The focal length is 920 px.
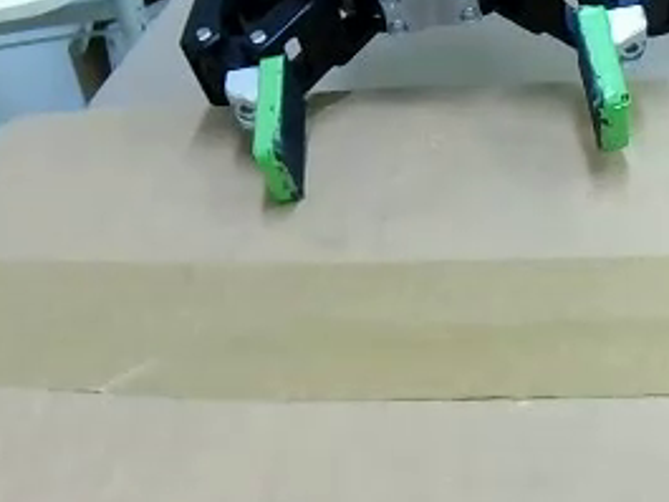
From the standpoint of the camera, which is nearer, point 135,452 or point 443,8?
point 135,452

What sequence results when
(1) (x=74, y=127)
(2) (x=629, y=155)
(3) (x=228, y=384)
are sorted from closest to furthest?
(3) (x=228, y=384)
(2) (x=629, y=155)
(1) (x=74, y=127)

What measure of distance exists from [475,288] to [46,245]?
121 mm

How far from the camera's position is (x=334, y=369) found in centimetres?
20.3

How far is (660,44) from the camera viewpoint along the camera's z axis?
514 mm

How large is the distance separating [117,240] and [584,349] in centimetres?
13.0

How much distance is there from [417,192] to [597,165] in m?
0.051

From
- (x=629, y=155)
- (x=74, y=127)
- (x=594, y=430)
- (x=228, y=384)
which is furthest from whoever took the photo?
(x=74, y=127)

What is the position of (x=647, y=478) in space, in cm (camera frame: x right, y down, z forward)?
(5.6, 4.2, 15.6)

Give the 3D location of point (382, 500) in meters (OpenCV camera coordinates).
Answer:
(0.008, 0.046, 0.164)

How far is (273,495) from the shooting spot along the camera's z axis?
0.557ft

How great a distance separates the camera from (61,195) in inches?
10.60

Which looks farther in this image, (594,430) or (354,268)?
(354,268)

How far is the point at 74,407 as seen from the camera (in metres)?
0.202

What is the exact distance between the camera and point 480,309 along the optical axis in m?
0.209

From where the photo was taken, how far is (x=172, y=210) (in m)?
0.260

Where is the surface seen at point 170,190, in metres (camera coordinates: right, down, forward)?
(-0.049, -0.018, 0.270)

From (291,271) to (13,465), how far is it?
85 millimetres

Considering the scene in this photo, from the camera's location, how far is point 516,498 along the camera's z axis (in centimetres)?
15.9

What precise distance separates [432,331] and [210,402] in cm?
5.3

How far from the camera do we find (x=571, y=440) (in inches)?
6.56

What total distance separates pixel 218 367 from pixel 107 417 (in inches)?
1.12
